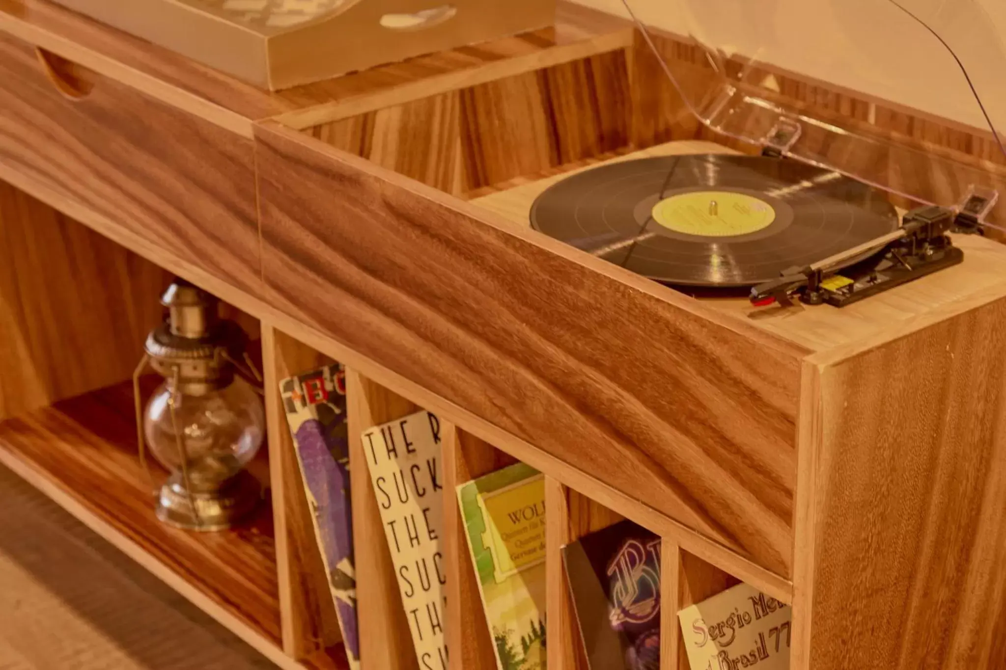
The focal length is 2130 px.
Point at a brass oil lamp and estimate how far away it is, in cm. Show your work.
Position in the image: (201, 414)
Opposite edges: (189, 283), (209, 528)
Size in pixels = √((209 − 189)² + (528 − 283)²) = 246 px
Real size ≈ 25.5 cm
Depth = focal length × real size ÷ size in pixels = 2130 × 25.5 ÷ 246 = 220.8 cm
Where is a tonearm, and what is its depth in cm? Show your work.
Position in the image: (887, 260)
Opposite edges: (757, 305), (994, 204)
Size in pixels = √((994 − 757)² + (305 − 204)²) = 258 px
Real size ≈ 19.5 cm
Depth = focal length × real size ÷ size in pixels = 2130 × 19.5 ÷ 258 = 161.0 cm
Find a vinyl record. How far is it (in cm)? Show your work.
Position in the image: (712, 215)
Opposite edges: (531, 215), (896, 218)
Size in pixels = √((896 − 531)² + (218 − 215)²) = 365 px
Real size ≈ 29.8 cm
Depth = focal length × real size ÷ size in pixels = 2130 × 29.8 ÷ 365 = 173.9 cm
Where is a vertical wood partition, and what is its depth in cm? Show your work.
Position in the image: (295, 510)
Opposite edges: (270, 327), (307, 655)
Size in pixels = √((307 − 270)² + (655 − 327)²) = 330 px
Real size ≈ 30.6 cm
Depth = focal length × real size ÷ size in pixels = 2130 × 30.6 ÷ 330 = 197.5 cm
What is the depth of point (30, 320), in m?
2.407
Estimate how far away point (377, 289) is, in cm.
172.1
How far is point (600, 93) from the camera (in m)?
1.970
